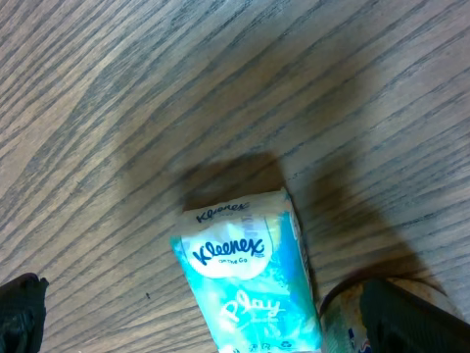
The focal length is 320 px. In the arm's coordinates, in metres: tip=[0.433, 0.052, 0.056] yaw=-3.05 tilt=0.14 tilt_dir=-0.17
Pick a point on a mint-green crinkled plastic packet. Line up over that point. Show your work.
Mint-green crinkled plastic packet: at (236, 240)
Spot straight below the gripper: (222, 226)
Error right in the picture ~ 0.006 m
Error up in the picture ~ -0.005 m
Picture right, in the arm's axes = (cos(yaw), sin(yaw)) = (cos(-3.05), sin(-3.05)) = (-0.996, -0.091)
Picture up, in the arm's axes = (-sin(yaw), cos(yaw)) = (0.091, -0.996)
Move = error right * picture right + error up * picture up = 0.006 * (-0.996, -0.091) + (-0.005) * (0.091, -0.996) = (-0.006, 0.004) m
Target = tip + move = (0.433, 0.052) + (-0.006, 0.004) = (0.427, 0.056) m
Distance to move = sqrt((-0.006)**2 + 0.004**2) = 0.007 m
Lined up to begin with (within 0.02 m)? 0.007 < 0.02, so yes
